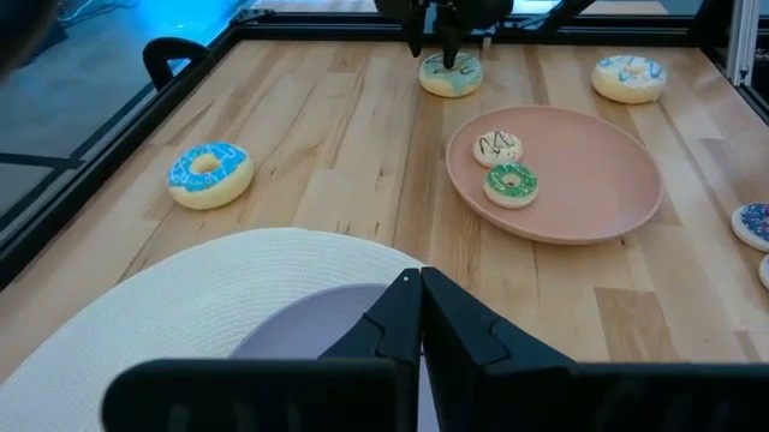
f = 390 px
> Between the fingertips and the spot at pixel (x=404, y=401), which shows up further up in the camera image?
The fingertips.
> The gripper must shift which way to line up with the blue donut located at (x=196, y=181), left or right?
Left.
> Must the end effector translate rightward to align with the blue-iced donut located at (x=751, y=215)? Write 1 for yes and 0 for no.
1
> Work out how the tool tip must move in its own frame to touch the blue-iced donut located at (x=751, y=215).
Right: 11.8 inches, down: 2.1 inches, forward: 8.4 inches.
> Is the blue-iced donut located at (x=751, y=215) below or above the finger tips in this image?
Above.
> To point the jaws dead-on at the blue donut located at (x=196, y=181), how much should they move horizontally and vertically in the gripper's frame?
Left: 7.6 inches, down: 1.4 inches.
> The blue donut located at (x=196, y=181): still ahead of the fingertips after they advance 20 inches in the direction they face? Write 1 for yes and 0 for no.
0
